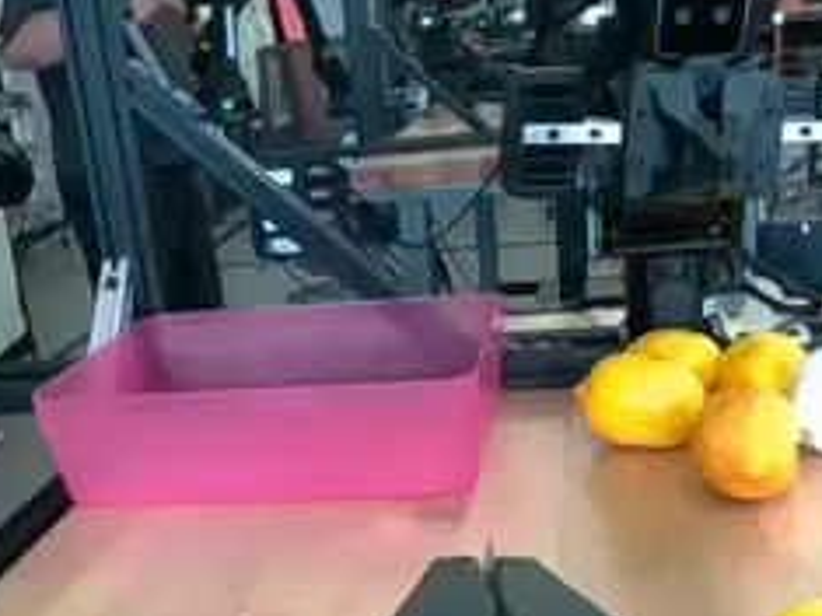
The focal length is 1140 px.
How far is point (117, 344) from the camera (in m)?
0.720
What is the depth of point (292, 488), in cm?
62.1
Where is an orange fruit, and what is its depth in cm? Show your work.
Position in the image: (743, 435)
Edge pixels: (748, 390), (748, 498)
Size in pixels = 498 - 390 = 108 px
Actual size ≈ 5.3 cm
Depth = focal length · actual size / size in pixels = 1140 · 5.3 / 108 = 55.9 cm
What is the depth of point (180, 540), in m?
0.557
